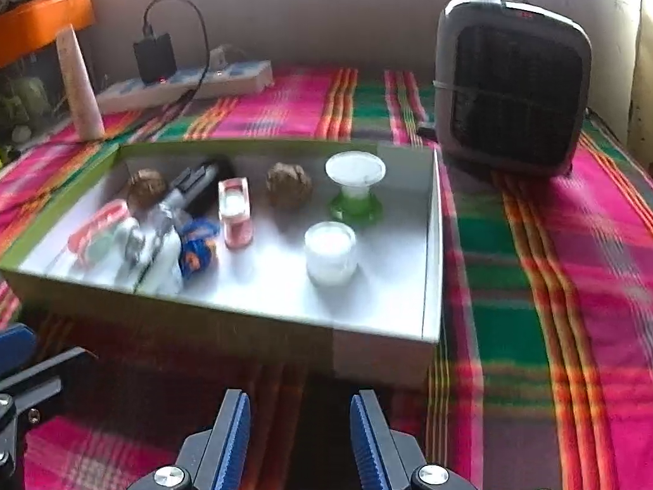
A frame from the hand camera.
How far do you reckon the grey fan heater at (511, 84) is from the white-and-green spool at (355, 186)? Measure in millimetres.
Estimated: 144 millimeters.

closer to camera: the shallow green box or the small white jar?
Closer: the shallow green box

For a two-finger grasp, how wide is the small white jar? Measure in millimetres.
I'd say 26 millimeters.

